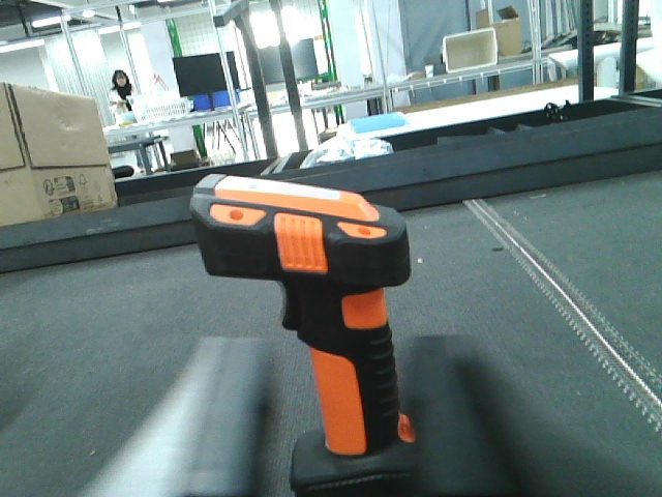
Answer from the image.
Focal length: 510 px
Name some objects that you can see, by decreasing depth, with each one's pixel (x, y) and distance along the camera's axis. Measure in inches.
1. clear plastic bag: [334, 149]; 61.9 in
2. brown cardboard box: [55, 158]; 35.7 in
3. orange black handheld scanner: [333, 254]; 9.1 in

